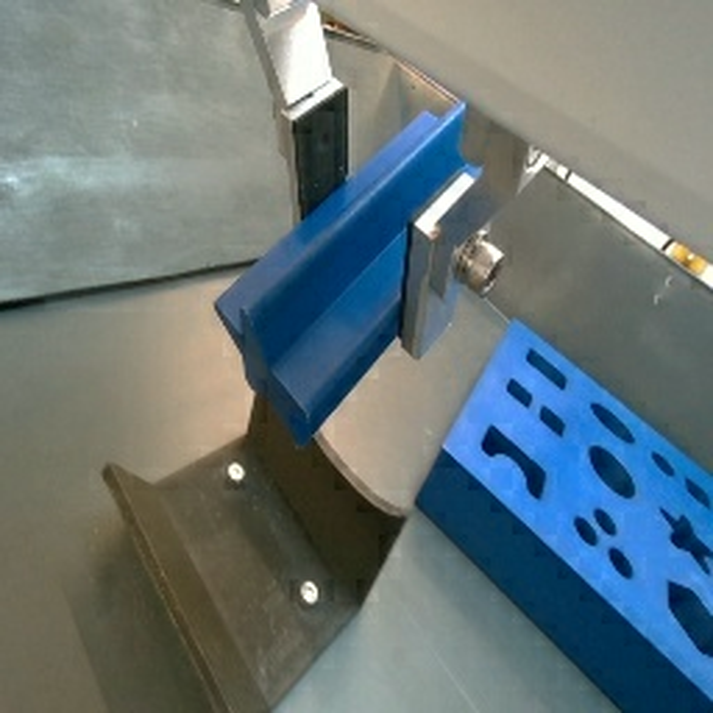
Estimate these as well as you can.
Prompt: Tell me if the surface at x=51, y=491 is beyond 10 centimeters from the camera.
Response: yes

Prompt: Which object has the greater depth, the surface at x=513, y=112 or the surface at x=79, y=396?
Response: Looks like the surface at x=79, y=396.

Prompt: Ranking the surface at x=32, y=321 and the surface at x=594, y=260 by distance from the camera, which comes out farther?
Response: That's the surface at x=594, y=260.

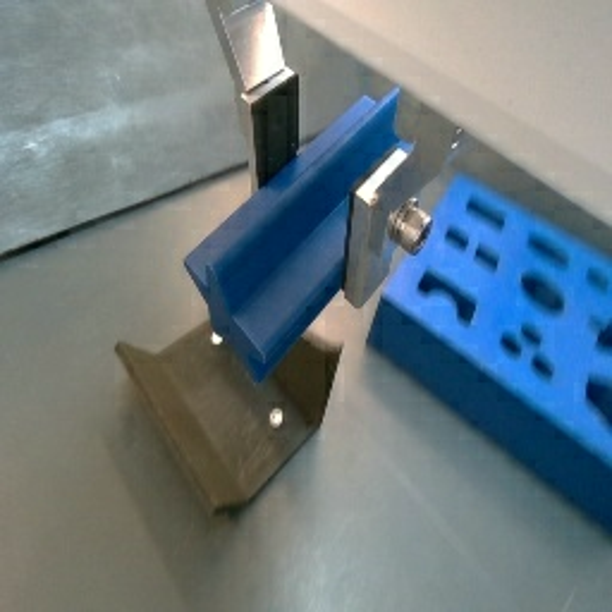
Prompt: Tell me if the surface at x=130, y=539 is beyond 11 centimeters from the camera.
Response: yes

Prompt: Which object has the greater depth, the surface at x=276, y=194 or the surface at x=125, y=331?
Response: Looks like the surface at x=125, y=331.

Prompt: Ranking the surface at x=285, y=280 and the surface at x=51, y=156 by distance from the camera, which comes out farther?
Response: That's the surface at x=51, y=156.

